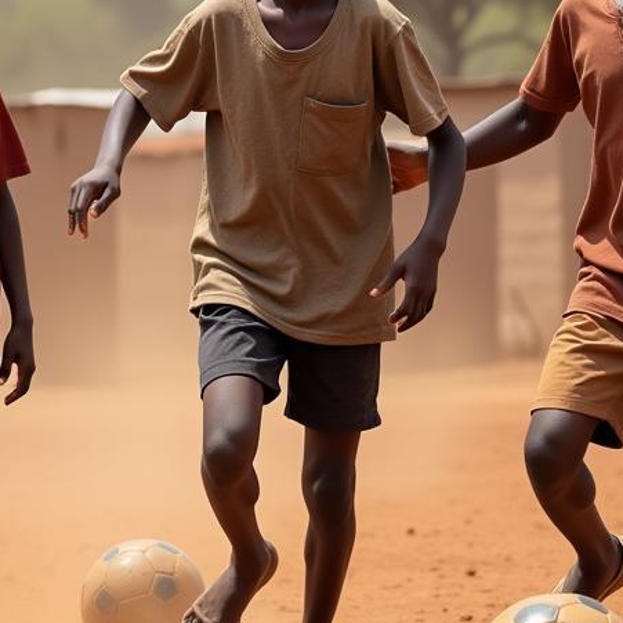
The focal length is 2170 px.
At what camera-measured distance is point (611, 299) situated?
510 cm

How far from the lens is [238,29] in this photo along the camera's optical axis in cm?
522

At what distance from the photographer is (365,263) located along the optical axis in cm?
522

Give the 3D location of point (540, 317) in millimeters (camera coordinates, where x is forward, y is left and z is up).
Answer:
(18406, -1940, -46)

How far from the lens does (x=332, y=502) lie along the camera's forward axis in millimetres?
5286

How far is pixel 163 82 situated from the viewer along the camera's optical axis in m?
5.28

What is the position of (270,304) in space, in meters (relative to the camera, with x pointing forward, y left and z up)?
(5.18, 0.10, 0.02)

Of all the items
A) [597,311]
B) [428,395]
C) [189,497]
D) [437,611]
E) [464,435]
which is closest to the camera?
[597,311]

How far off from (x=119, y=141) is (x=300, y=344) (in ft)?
2.15

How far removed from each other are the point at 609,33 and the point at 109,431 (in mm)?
7907

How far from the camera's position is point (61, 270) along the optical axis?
1621 cm

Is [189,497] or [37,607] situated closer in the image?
[37,607]

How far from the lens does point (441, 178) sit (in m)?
5.20

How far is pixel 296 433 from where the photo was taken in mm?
12367

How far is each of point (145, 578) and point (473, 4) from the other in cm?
4716

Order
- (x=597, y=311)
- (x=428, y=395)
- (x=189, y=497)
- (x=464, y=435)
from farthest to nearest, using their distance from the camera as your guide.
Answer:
(x=428, y=395) → (x=464, y=435) → (x=189, y=497) → (x=597, y=311)

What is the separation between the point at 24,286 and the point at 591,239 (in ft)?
4.74

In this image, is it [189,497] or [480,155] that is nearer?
[480,155]

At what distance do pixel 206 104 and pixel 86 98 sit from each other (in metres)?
16.3

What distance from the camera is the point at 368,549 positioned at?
808cm

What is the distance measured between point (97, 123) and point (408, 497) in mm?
7343

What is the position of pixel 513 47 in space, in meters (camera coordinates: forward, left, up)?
(63.84, -5.95, 7.78)

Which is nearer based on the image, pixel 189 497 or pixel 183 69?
pixel 183 69
